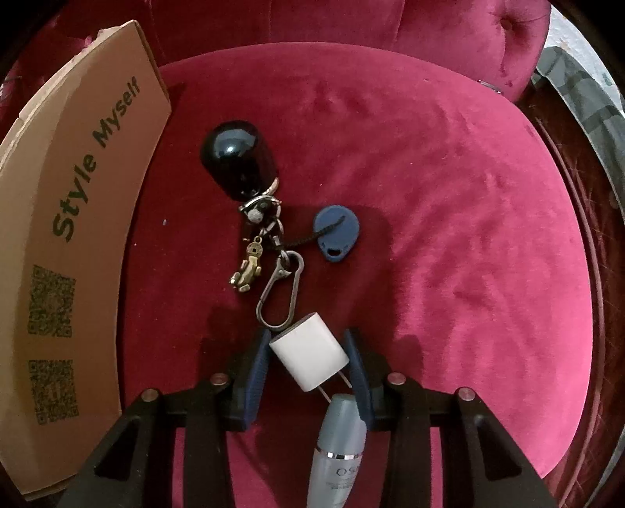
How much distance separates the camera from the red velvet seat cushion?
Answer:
14.1 cm
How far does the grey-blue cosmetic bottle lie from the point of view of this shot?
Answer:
9.6 cm
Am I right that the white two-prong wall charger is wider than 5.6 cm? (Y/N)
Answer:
N
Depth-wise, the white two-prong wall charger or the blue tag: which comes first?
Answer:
the white two-prong wall charger
